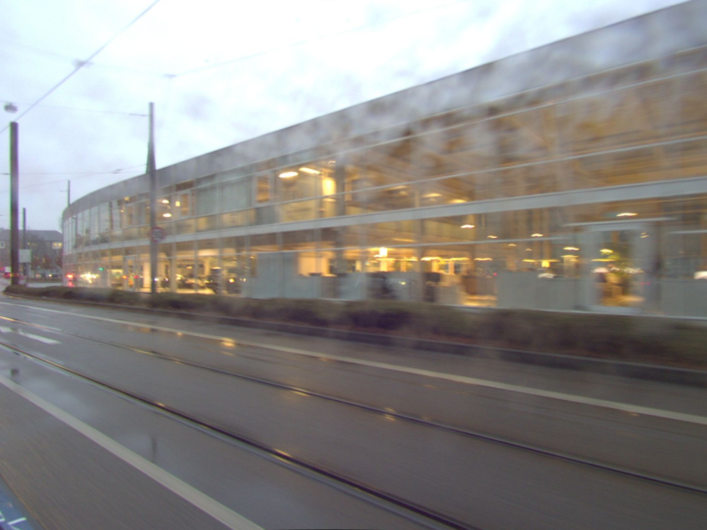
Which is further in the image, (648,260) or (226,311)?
(226,311)

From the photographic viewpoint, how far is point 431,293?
17473 mm

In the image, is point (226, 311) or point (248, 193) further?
point (248, 193)

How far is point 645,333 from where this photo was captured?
6.62 m

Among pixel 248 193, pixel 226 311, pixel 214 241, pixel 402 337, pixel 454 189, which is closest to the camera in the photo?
pixel 402 337

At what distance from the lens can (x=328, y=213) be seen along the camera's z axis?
20.5m

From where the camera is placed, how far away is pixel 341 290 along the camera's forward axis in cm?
1668

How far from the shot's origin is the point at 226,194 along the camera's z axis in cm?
2088

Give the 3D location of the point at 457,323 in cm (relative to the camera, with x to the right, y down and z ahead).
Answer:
(195, 108, 845)

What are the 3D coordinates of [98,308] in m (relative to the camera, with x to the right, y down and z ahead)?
(-10.67, 1.76, 17.93)

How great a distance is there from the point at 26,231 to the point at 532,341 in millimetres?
50257

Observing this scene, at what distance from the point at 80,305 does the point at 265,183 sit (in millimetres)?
10255

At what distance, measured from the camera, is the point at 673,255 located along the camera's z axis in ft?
33.3

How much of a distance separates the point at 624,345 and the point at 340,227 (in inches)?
416

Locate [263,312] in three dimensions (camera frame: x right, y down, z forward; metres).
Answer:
(-2.42, 1.26, 11.76)

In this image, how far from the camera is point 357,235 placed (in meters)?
18.6

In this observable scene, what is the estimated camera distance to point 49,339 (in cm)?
966

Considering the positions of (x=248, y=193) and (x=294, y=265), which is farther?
(x=248, y=193)

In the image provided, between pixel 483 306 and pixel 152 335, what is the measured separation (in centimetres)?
877

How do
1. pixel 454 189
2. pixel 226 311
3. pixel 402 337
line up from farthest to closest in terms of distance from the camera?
pixel 454 189
pixel 226 311
pixel 402 337

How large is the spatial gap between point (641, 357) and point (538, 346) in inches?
55.2

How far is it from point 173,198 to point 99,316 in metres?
9.63

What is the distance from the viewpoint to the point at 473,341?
8197mm
